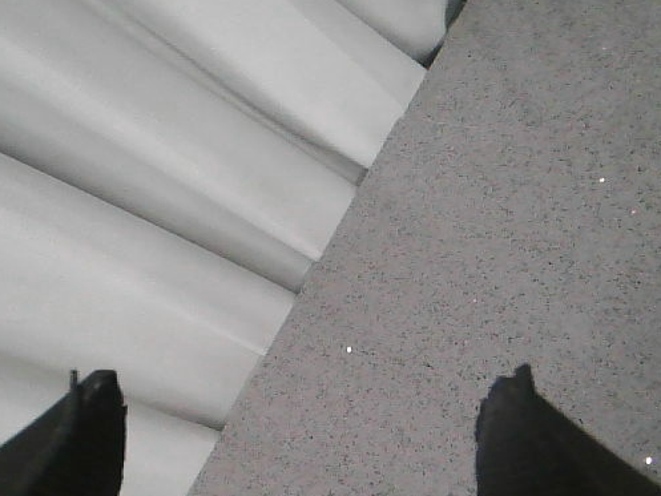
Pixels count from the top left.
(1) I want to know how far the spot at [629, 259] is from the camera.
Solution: approx. 473 mm
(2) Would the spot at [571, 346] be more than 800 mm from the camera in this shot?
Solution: no
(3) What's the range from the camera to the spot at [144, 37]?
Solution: approx. 534 mm
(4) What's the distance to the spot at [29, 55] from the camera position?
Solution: approx. 460 mm
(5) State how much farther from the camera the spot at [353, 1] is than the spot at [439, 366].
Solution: approx. 147 mm
